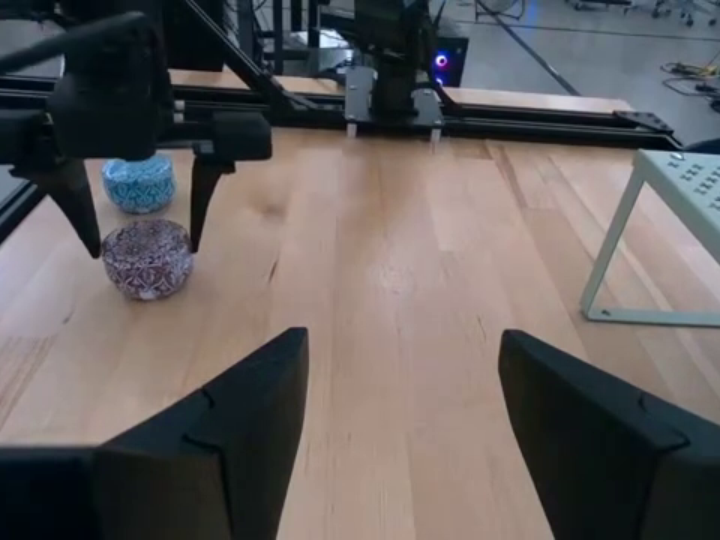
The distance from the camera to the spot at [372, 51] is 57.9 centimetres.
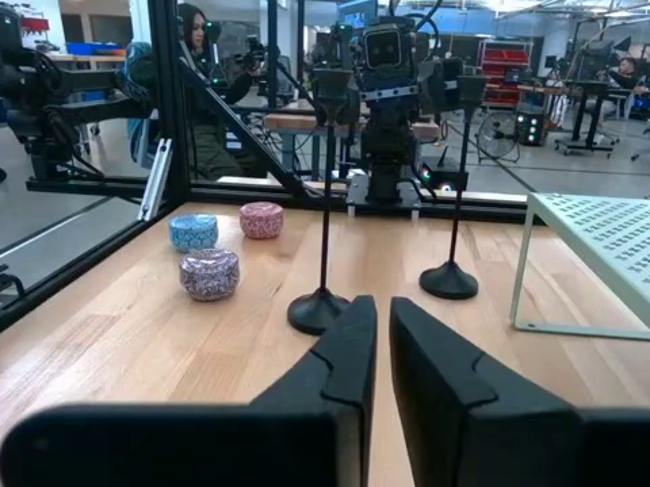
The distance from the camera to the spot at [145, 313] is 44.7 centimetres.
